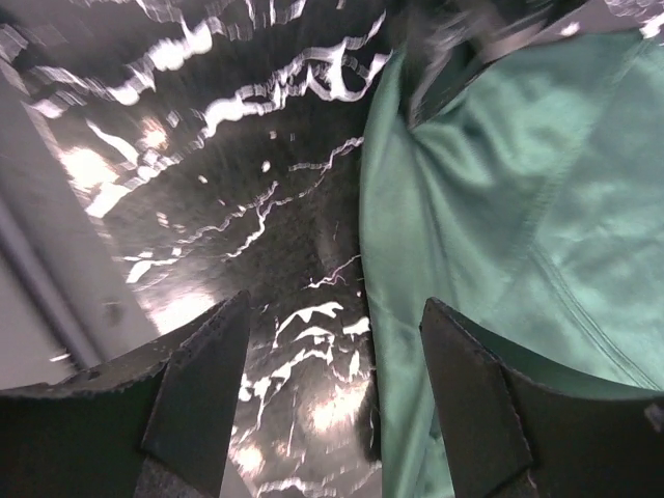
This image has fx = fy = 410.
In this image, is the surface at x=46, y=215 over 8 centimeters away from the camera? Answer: Yes.
